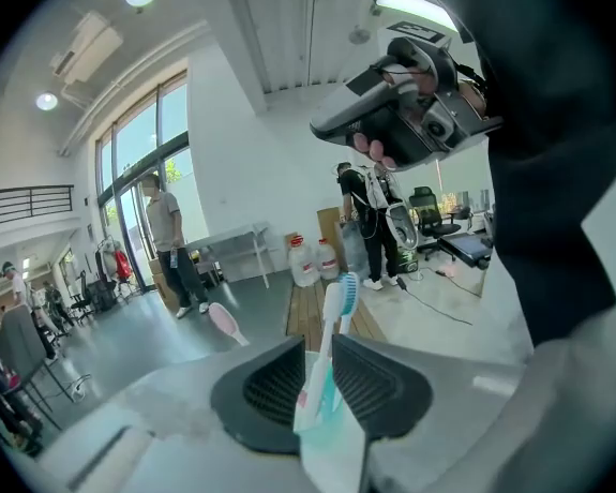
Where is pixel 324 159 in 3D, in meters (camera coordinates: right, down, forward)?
(0.214, -1.201, 2.069)

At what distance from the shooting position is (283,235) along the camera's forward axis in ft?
7.494

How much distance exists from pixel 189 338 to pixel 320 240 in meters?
1.759

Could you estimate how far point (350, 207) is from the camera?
1710 millimetres

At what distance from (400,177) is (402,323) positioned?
206.1 centimetres

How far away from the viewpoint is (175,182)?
2.402 m

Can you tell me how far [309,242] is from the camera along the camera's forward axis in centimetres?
232.0

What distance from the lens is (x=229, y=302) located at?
1642mm

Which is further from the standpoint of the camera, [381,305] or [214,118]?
[214,118]

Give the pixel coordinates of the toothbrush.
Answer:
(325,343)

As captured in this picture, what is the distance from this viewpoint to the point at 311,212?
2233 millimetres

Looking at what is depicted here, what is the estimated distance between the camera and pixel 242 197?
7.066ft

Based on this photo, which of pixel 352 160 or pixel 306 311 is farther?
pixel 352 160

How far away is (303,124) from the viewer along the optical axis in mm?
1946

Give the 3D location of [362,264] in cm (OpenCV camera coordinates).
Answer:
(66.8, 21.5, 190.3)

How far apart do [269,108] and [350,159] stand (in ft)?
4.469

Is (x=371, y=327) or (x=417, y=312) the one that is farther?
(x=417, y=312)

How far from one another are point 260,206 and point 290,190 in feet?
1.549
